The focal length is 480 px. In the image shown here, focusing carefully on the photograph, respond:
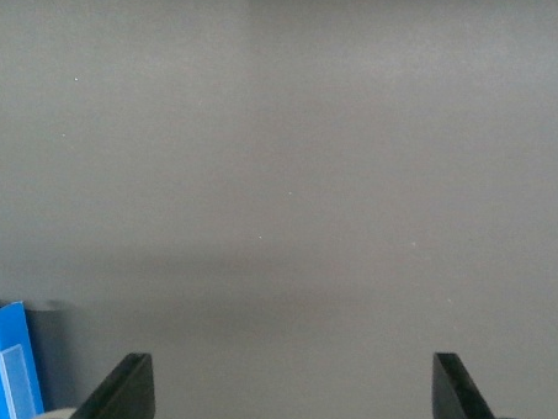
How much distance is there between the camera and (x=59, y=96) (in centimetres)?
60.0

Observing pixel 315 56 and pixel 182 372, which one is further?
pixel 182 372

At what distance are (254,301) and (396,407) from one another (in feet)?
0.762

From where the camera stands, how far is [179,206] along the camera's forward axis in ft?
1.987

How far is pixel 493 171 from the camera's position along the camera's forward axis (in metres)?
0.549

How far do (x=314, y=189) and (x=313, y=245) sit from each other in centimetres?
7.1

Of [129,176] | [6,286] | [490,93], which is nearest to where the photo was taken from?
[490,93]

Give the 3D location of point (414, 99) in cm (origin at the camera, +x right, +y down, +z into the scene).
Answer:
(15.9, -12.9, 54.7)

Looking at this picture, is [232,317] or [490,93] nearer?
[490,93]

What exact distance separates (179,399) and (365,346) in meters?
0.260

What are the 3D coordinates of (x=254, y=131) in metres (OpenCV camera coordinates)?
(-0.029, -0.094, 0.578)

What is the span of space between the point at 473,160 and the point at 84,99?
477 mm

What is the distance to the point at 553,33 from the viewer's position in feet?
1.686

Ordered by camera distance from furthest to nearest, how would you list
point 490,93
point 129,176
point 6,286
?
point 6,286, point 129,176, point 490,93

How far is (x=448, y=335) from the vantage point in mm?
589

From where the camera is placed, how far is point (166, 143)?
59.3cm

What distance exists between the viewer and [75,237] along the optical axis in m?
0.630

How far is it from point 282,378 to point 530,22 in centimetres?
52.8

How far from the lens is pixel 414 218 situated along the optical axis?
0.571 metres

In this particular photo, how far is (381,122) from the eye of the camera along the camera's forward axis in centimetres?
55.7

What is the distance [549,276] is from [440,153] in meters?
0.206

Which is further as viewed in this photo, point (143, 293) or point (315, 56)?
point (143, 293)

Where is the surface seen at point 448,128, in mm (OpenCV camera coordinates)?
(201, -95, 548)
